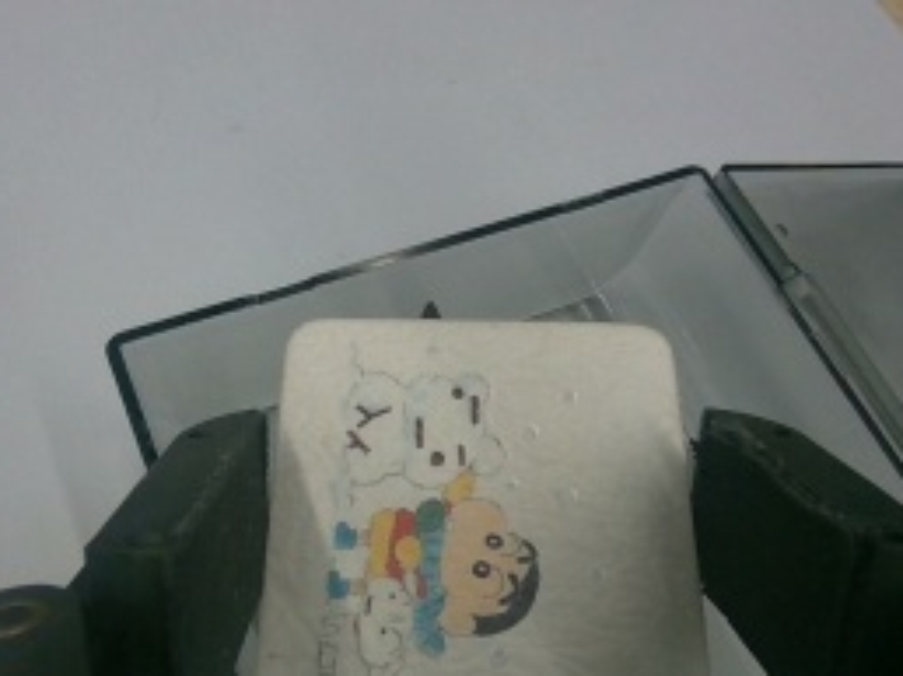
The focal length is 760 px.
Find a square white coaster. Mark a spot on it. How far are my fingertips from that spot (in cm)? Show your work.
Where the fingertips would meet: pixel (474, 477), depth ≈ 11.2 cm
Square white coaster: pixel (481, 593), depth ≈ 8.6 cm
Ahead = object depth − fingertip depth = 8.6 − 11.2 = -2.6 cm
Right of the fingertips ≈ -0.1 cm
Down from the fingertips ≈ 1.1 cm
Straight-line distance = √(ahead² + right² + down²) = √((-2.6)² + (-0.1)² + 1.1²) = 2.8 cm
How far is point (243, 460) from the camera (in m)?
0.085
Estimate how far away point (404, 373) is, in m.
0.095
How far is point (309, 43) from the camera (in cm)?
21.4
